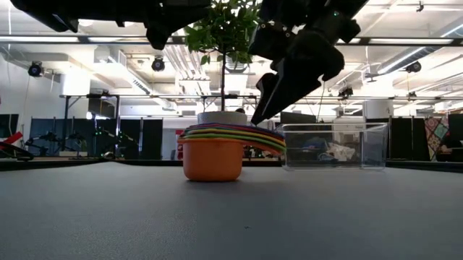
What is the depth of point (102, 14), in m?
0.346
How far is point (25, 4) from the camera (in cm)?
33.8
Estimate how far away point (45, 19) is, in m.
0.356
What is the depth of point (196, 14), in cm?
38.8
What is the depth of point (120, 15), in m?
0.350
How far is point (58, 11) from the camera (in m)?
0.326
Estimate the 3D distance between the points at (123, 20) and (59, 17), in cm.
8.1
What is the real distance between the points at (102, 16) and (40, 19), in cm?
9.3
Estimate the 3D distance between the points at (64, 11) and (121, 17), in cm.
7.3
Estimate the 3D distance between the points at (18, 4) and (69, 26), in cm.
7.2
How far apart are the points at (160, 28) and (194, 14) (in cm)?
6.4
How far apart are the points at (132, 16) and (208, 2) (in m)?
0.118
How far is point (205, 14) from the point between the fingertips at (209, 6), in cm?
1.4
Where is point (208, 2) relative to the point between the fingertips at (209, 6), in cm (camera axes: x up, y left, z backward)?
-0.1, 0.0, 1.5
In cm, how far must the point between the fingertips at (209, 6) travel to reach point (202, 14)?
1.6
